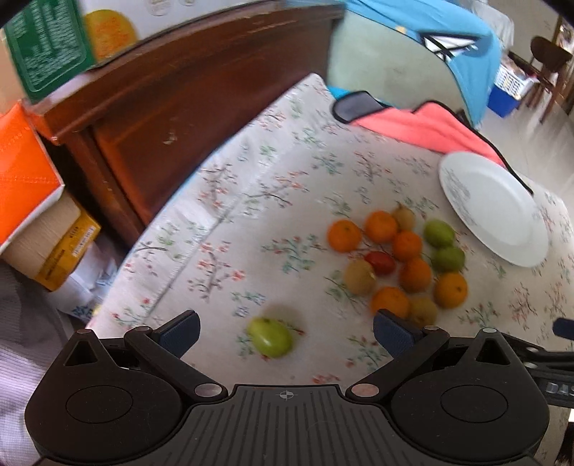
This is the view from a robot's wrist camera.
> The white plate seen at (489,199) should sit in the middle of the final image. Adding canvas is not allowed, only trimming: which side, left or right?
left
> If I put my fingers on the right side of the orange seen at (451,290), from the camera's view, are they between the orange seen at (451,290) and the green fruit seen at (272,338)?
no
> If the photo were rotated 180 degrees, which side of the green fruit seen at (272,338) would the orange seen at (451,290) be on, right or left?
left
